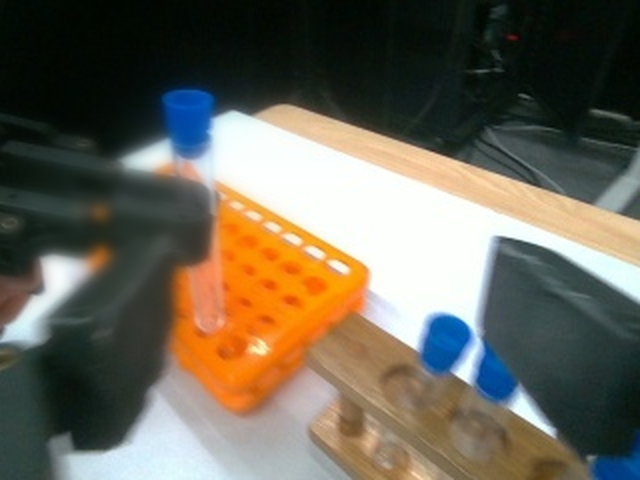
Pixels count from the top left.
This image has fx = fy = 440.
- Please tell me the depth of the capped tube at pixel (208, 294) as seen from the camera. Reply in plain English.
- Its depth is about 21.1 cm.
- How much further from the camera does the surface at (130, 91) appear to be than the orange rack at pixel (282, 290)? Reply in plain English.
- Around 85.4 cm deeper.
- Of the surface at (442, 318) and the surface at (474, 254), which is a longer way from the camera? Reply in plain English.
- The surface at (474, 254) sits farther back.
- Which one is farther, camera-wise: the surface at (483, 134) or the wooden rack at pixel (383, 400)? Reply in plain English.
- That would be the surface at (483, 134).
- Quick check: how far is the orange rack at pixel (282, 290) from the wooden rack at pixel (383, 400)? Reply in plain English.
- It's about 11.8 cm.
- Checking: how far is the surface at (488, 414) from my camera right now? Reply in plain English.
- Estimated at 15.9 cm.
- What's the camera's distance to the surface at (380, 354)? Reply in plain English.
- I'd say 19.6 cm.
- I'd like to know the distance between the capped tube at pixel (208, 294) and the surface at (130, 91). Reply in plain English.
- Just about 111.8 cm.
